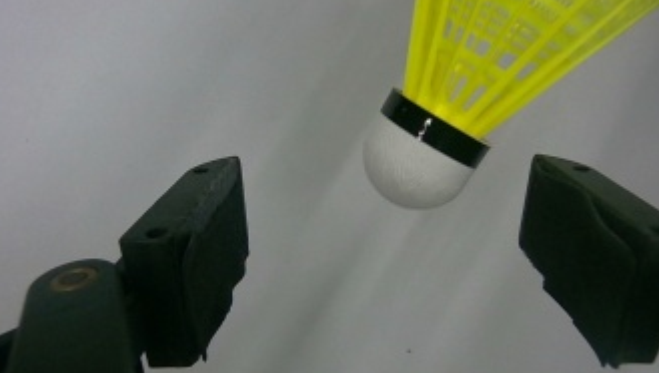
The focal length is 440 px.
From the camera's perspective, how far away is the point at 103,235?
0.17 m

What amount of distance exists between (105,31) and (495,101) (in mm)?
164

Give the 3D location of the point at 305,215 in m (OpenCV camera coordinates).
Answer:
(-0.009, 0.012, 0.179)

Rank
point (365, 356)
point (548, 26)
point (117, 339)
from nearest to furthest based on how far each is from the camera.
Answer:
point (117, 339) → point (548, 26) → point (365, 356)

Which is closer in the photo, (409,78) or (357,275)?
(409,78)

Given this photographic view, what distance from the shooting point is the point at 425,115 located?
0.301 feet

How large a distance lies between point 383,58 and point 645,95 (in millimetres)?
121

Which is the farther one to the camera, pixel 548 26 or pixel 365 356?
pixel 365 356

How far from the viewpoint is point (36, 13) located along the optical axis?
0.18 meters

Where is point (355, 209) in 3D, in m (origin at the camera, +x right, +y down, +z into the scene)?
(0.011, 0.010, 0.180)

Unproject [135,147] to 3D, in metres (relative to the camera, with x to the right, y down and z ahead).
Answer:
(-0.078, -0.016, 0.180)

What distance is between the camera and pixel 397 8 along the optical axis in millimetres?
190

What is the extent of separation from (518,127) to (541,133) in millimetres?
11

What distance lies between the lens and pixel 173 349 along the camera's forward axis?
0.08 m

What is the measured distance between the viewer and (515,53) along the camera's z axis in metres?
0.09

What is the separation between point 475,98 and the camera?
0.09 m

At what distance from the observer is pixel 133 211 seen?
0.18m

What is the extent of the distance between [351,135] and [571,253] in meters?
0.11

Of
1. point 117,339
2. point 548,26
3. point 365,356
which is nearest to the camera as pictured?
point 117,339

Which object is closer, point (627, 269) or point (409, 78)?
point (627, 269)

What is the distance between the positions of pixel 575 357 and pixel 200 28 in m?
0.21

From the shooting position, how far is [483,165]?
0.602ft

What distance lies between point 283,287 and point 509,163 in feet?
0.36
